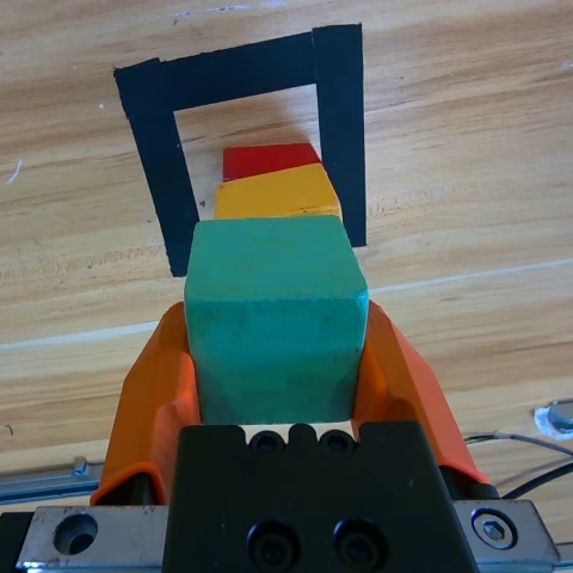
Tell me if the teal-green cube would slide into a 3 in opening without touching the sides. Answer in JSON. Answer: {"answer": true}
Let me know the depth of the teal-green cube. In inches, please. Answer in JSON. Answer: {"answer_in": 4}
